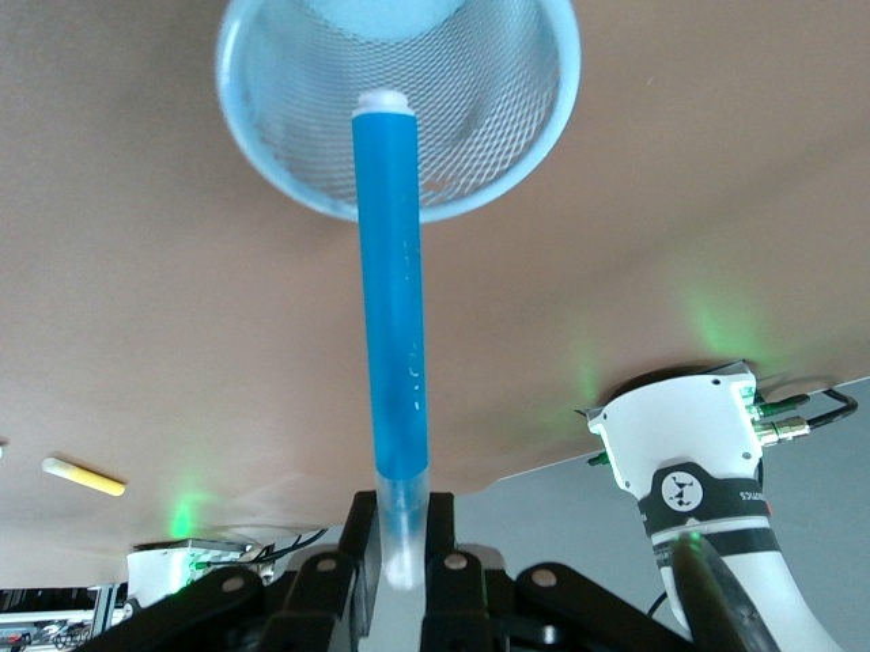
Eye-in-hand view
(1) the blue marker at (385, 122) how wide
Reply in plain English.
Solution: Just about 0.014 metres.
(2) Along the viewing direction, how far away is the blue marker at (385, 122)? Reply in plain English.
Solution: Maybe 0.113 metres.
